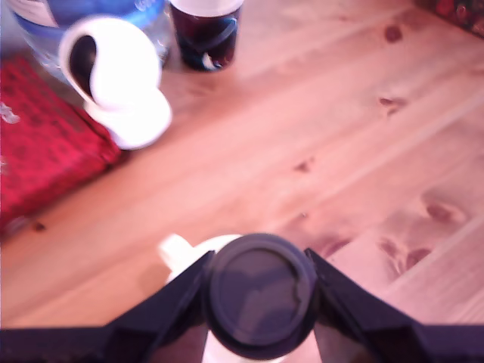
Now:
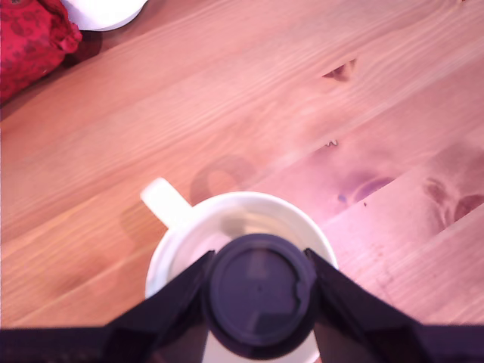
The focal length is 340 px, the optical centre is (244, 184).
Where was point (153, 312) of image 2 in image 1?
on the gripper
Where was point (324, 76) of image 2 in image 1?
[292, 169]
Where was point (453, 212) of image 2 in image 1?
[404, 262]
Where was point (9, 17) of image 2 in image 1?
[71, 139]
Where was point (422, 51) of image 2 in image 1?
[362, 149]
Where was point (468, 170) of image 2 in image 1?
[412, 230]
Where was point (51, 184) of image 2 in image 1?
[86, 256]
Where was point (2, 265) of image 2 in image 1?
[41, 321]
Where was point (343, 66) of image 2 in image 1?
[305, 162]
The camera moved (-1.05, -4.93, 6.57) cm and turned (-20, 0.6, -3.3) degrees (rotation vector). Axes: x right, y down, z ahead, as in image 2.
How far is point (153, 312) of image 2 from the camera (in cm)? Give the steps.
In image 1: it moves with the camera, so can't triangulate
Estimated depth ≈ 8.3 cm
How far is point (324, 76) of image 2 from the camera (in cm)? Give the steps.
In image 1: (292, 169)
Lens distortion: small
Without the rotation = (292, 169) rotated by (20, -0.6, 3.3) degrees = (296, 46)
Shift in y = 46 − 76 = -30 px
Pixels from centre = 46 − 184 = -138 px
Depth = (focal length × move down − pixels from centre × move ahead) / shift = (340 × (-4.93) − (-138) × 6.57) / (-30) = (-1676.2 − (-906.66)) / (-30) = -769.54 / (-30) = 25.7 cm
